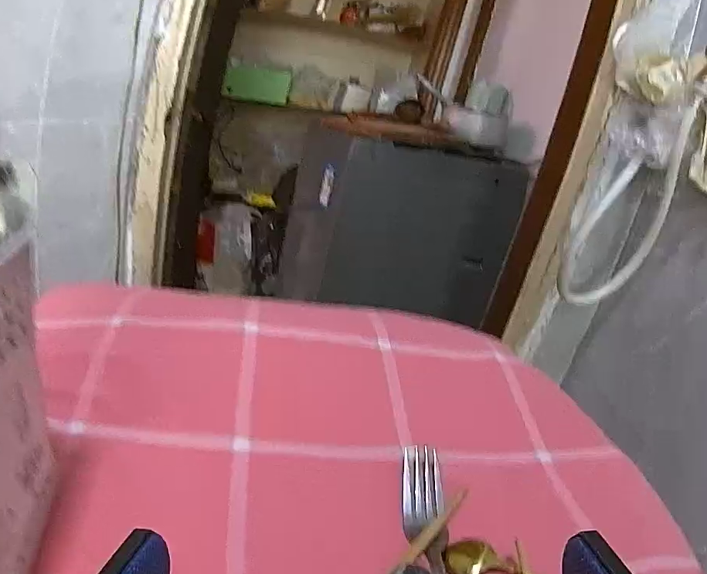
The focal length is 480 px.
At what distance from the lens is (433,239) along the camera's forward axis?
1185mm

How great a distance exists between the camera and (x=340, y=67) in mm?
1894

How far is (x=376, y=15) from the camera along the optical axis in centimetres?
177.5

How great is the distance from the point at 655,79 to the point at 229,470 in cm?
81.3

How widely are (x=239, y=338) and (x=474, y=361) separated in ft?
0.609

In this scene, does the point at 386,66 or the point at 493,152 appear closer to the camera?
the point at 493,152

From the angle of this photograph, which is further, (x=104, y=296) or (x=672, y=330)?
(x=672, y=330)

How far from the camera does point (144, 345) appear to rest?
0.308 m

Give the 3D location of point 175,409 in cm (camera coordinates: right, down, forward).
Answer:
(-10.9, 7.0, 26.8)

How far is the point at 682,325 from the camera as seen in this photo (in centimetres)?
64.9

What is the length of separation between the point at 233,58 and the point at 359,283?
1.230 metres

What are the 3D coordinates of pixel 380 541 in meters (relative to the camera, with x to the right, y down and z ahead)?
(0.014, 0.128, 0.216)

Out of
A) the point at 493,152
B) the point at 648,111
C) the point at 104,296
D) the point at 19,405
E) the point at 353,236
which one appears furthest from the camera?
the point at 493,152

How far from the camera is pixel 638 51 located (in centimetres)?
64.7

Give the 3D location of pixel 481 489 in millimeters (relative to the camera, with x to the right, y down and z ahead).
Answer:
(78, 119, 259)

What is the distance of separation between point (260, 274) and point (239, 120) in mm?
688

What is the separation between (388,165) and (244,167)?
3.391ft

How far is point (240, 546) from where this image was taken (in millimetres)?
196

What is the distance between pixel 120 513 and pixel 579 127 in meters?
0.898

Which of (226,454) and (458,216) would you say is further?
(458,216)

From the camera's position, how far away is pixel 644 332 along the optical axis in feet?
2.399

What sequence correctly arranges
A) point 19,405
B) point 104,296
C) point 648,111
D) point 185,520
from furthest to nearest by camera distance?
point 648,111
point 104,296
point 185,520
point 19,405

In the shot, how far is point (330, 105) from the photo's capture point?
1828 millimetres
